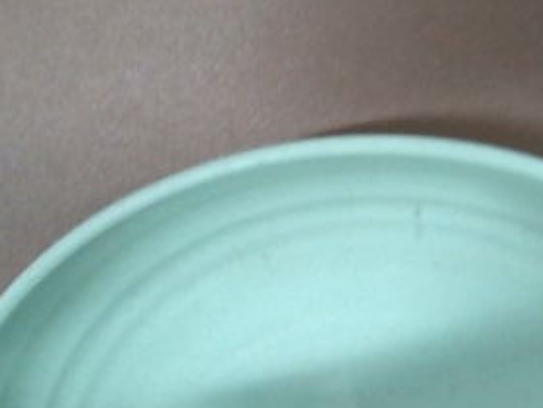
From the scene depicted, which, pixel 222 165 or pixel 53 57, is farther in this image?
pixel 53 57

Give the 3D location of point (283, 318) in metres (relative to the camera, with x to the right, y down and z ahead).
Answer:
(0.003, 0.025, 0.163)

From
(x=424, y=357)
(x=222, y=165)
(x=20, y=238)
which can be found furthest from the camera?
(x=20, y=238)

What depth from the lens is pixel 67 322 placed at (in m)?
0.163

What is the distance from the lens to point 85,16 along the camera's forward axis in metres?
0.165

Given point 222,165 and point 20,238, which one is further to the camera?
point 20,238

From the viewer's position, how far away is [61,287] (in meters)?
0.157

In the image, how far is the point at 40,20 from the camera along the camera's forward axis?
16.7 cm

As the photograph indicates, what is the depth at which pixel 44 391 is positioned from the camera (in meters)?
0.169

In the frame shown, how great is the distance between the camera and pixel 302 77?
6.20 inches

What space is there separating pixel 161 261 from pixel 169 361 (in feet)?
0.084

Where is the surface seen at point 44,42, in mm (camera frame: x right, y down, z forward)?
(-45, -32, 168)

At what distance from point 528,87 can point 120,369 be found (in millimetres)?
105

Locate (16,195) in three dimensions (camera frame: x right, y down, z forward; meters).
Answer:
(-0.054, -0.001, 0.176)

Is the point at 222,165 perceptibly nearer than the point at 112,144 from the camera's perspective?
Yes

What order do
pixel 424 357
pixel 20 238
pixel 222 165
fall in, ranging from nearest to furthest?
pixel 222 165 < pixel 424 357 < pixel 20 238

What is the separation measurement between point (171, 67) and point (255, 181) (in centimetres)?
3.5

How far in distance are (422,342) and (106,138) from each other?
0.258 feet

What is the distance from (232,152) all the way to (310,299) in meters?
0.035

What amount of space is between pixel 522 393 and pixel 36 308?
0.101m

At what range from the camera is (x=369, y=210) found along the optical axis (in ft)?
0.491

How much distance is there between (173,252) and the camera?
156 mm

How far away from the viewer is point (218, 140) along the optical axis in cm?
16.4
